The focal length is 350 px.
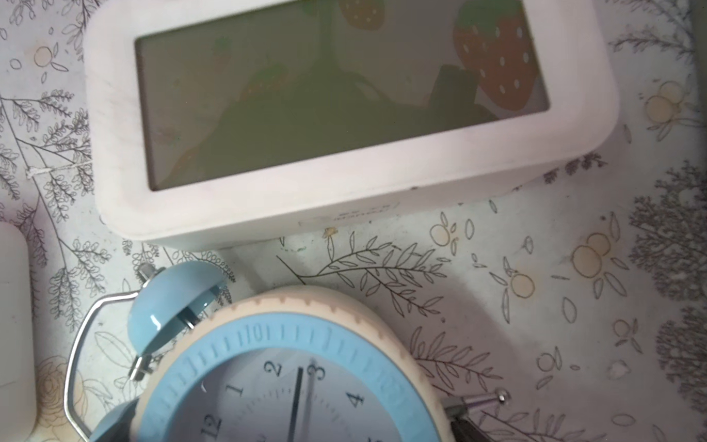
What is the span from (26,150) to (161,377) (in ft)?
0.43

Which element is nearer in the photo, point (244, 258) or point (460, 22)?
point (460, 22)

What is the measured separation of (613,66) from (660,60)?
0.02m

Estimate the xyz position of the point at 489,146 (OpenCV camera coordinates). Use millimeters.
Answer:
(33, -17, 98)

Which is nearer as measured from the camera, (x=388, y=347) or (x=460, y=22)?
(x=388, y=347)

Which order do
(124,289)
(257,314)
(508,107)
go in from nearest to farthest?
1. (257,314)
2. (508,107)
3. (124,289)

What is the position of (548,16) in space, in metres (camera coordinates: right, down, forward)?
(0.049, -0.049, 0.106)

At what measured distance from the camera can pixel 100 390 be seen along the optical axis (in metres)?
0.12

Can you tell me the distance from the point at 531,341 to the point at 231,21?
143 mm

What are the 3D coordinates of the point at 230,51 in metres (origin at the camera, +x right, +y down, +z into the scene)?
(-0.036, -0.045, 0.098)

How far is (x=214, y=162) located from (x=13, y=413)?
0.405 ft

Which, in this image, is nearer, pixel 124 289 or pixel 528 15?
pixel 528 15

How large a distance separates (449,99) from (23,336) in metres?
0.17

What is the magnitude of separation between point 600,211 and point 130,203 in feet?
0.54

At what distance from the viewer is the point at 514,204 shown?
14.6 cm

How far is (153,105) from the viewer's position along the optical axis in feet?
0.31

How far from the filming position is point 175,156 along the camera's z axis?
92mm

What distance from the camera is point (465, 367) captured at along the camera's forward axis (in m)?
0.14

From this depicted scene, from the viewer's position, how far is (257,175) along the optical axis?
0.09 m

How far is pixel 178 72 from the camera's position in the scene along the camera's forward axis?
0.10m

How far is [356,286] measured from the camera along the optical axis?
0.14 meters

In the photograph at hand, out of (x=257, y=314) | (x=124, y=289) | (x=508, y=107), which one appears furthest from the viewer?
(x=124, y=289)

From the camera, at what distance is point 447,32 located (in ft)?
0.34
